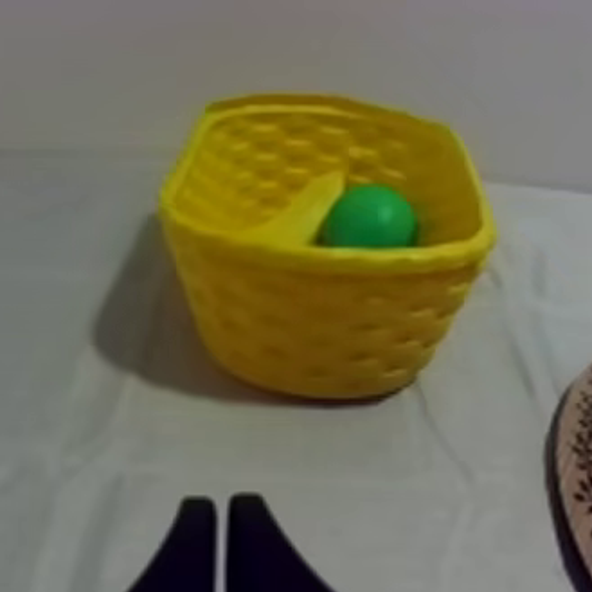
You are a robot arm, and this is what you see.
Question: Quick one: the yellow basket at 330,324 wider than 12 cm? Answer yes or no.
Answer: Yes

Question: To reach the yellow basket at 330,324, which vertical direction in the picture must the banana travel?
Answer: Down

